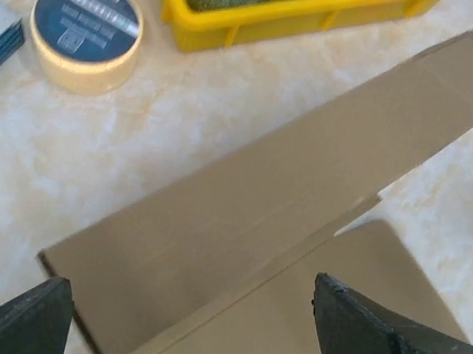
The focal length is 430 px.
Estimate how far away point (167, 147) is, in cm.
42.0
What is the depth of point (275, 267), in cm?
40.9
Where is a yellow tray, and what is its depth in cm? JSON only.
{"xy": [286, 15], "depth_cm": 42.8}
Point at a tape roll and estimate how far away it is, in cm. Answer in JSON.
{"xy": [85, 21], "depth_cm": 39.4}
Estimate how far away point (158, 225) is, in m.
0.223
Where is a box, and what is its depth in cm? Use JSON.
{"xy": [193, 280], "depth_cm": 21.4}
